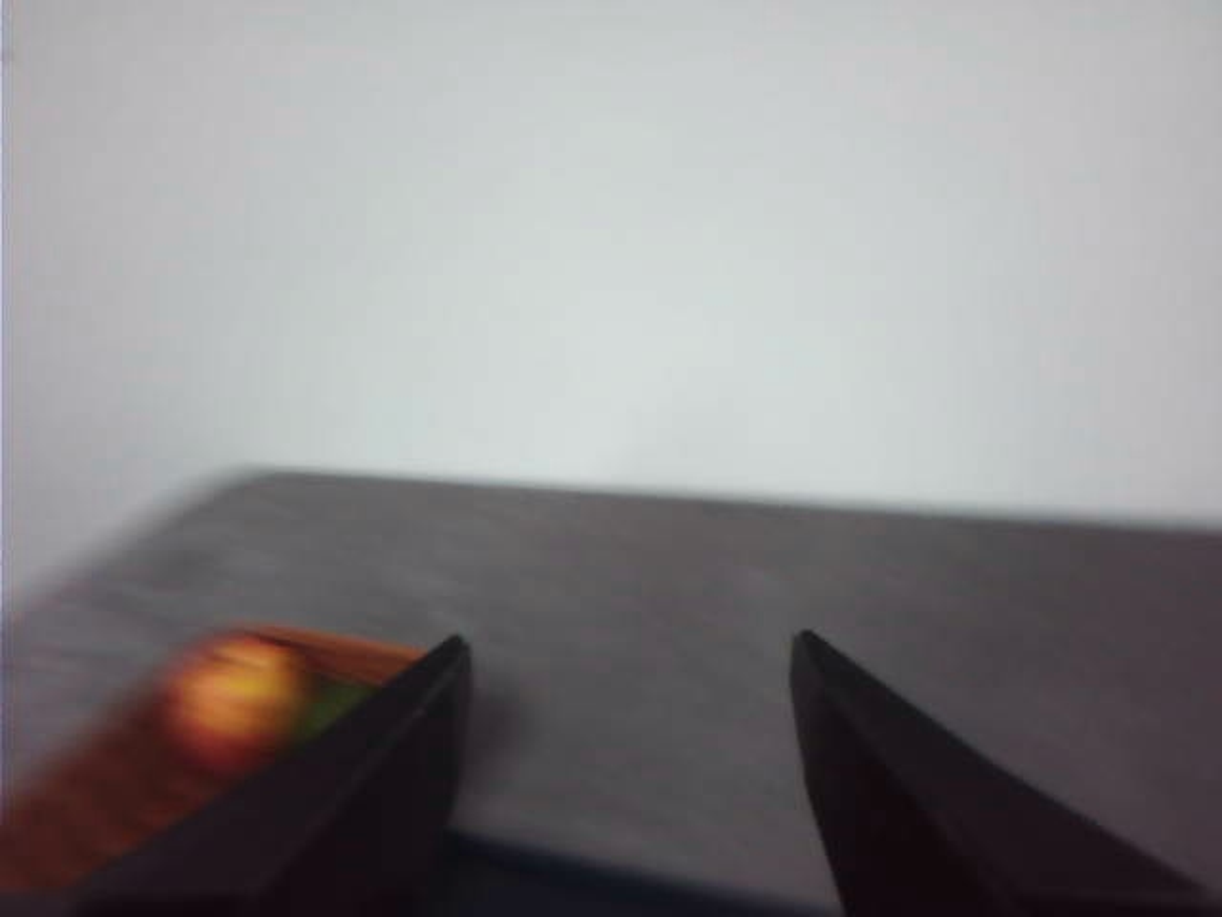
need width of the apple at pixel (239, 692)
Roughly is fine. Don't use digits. Seventy-nine millimetres.
